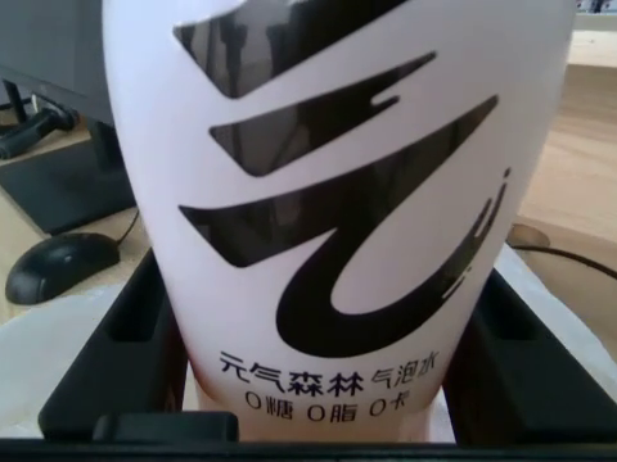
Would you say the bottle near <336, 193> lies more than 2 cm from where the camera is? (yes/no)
yes
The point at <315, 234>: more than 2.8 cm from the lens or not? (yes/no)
yes
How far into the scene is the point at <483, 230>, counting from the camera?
about 6.5 cm
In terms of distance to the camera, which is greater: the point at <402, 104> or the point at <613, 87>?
the point at <613, 87>
